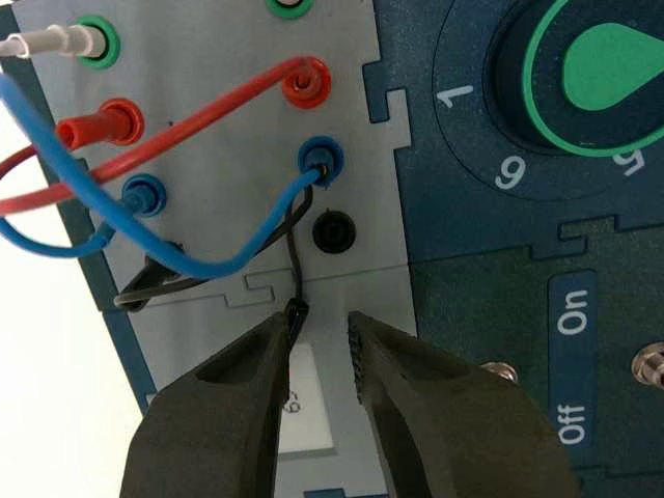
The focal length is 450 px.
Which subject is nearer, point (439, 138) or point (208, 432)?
point (208, 432)

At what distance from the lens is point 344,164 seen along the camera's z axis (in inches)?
5.32

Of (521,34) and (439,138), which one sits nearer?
(521,34)

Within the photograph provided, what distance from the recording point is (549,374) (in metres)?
0.161

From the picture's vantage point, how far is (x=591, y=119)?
0.111 metres

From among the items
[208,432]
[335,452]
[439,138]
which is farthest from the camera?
[335,452]

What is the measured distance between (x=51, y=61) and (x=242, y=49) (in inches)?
2.23

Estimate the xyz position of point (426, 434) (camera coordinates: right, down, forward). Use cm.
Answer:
(1.7, 3.3, 8.1)

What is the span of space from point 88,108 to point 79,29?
2.5cm

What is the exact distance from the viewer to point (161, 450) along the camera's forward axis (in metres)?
0.068

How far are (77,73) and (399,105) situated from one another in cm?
9.4

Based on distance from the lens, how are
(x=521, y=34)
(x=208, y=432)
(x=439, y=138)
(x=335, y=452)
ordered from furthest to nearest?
(x=335, y=452) → (x=439, y=138) → (x=521, y=34) → (x=208, y=432)

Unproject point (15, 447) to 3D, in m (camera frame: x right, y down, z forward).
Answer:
(-0.193, 0.122, 0.255)

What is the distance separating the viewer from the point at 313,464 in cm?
17.8

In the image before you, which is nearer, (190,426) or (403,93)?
(190,426)

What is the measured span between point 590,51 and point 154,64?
110 mm

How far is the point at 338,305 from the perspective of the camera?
0.499 feet

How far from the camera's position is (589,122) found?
112 mm

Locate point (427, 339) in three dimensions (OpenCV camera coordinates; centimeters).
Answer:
(3.2, 3.1, 15.7)

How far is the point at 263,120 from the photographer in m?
0.130

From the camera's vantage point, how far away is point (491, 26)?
0.122m

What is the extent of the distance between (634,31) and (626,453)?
14.7 centimetres

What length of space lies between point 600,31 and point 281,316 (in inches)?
4.09
